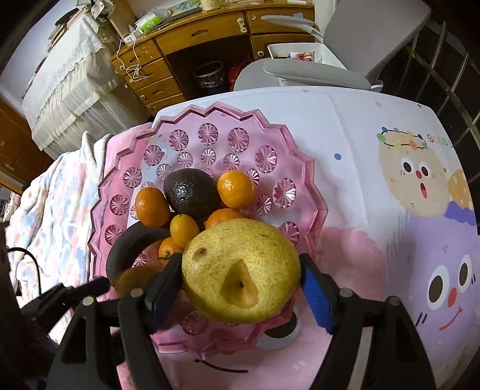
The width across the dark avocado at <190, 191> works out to fifty-seven millimetres.
